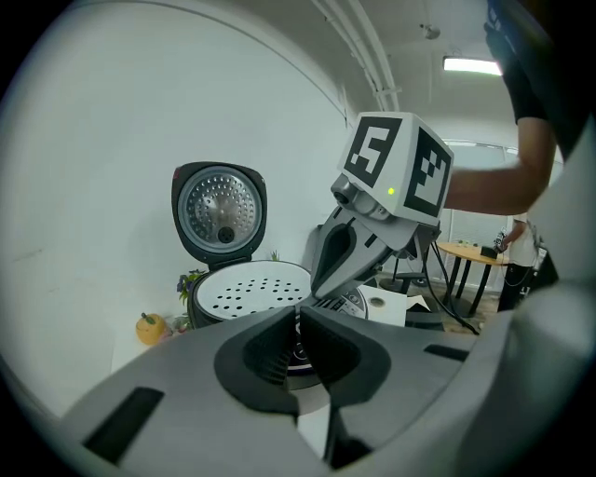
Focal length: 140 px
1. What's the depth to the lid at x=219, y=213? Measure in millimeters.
It's 332 millimeters away.
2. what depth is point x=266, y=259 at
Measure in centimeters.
67.5 centimeters from the camera.
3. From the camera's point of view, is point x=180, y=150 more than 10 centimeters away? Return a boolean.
true
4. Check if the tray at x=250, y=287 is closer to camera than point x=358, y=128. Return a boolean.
false
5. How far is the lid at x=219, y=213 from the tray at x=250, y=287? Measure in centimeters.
It's about 20.4 centimeters.
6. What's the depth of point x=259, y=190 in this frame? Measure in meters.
Looks like 0.386 meters.
